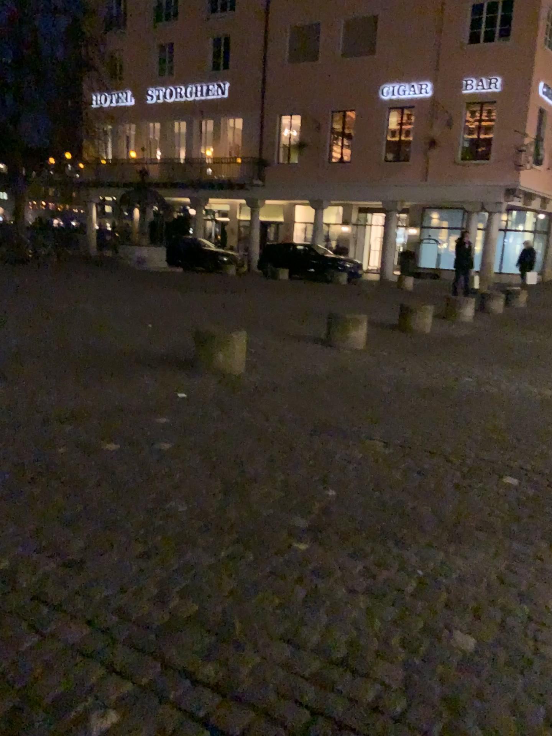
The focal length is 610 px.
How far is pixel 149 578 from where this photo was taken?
7.46 feet

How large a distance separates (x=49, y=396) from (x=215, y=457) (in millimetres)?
1786

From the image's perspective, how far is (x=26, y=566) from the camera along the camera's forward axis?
2336 mm

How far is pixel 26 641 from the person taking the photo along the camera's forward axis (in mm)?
1895

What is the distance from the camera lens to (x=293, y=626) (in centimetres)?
202

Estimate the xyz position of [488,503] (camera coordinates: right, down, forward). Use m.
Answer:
(1.08, 0.72, 3.10)

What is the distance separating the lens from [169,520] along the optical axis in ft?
9.03

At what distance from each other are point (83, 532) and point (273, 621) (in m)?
1.00

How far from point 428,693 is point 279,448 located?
2142 mm

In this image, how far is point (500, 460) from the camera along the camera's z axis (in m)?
3.77

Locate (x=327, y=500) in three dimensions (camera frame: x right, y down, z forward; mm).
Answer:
(262, 695, 3037)

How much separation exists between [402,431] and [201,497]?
1.76 meters

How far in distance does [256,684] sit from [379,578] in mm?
751

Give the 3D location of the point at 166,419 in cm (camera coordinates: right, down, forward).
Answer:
(-76, 42, 432)

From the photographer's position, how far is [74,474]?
3.25 m

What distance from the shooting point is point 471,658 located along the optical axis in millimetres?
1907

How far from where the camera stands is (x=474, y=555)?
255 centimetres

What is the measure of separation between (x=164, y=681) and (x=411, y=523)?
4.72 feet
